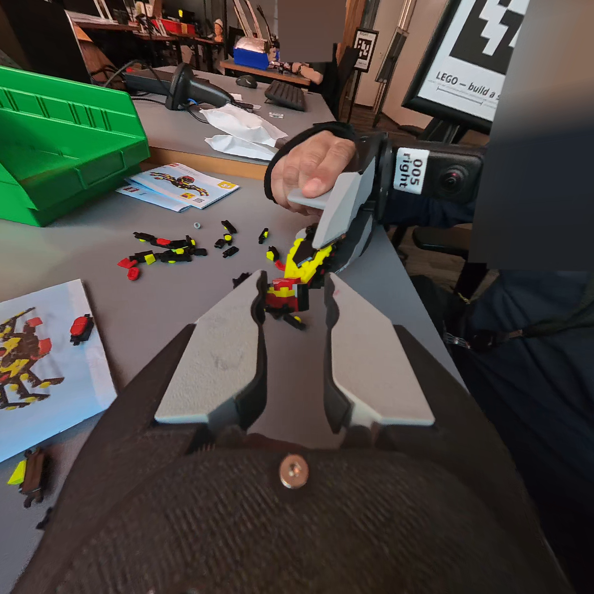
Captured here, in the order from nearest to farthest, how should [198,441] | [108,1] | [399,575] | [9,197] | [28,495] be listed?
[399,575] < [198,441] < [28,495] < [9,197] < [108,1]

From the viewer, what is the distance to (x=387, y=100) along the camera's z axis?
488.2cm

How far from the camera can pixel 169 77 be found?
720 mm

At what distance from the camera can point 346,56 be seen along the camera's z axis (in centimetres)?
231.8

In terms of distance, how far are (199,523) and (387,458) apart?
1.47 inches

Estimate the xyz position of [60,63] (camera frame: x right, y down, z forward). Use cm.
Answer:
(-54.0, -53.3, 56.9)

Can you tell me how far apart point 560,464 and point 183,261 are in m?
0.44

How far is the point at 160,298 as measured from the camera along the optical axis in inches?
8.98

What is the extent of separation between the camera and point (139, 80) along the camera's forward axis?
0.69m

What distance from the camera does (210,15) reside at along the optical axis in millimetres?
4378

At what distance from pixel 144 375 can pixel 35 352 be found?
16.9 cm

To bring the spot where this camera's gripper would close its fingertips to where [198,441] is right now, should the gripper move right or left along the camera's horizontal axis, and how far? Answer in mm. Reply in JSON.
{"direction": "left", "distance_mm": 24}

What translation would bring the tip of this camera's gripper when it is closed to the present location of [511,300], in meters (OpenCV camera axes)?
(0.279, 0.019, 0.171)

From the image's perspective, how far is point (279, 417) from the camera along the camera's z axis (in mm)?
171

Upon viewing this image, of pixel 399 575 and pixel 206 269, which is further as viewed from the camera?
pixel 206 269

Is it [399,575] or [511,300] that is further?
[511,300]

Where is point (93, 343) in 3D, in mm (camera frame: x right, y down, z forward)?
(-150, 34, 183)

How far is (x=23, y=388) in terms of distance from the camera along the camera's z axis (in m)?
0.15

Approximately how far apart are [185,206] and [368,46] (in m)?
3.39

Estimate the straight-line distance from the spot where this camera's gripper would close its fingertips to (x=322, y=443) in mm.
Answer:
113

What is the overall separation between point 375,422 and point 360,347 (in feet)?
0.08

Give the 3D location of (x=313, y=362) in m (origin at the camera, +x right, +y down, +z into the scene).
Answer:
(0.014, 0.054, 0.206)

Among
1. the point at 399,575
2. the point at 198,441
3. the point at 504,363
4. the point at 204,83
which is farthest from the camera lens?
the point at 204,83

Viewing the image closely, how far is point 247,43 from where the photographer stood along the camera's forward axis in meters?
2.06

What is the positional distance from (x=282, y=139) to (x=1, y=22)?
590 mm

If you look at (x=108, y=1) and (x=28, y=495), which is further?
(x=108, y=1)

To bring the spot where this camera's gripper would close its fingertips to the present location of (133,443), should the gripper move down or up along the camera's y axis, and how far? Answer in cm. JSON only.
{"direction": "down", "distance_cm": 4.9}
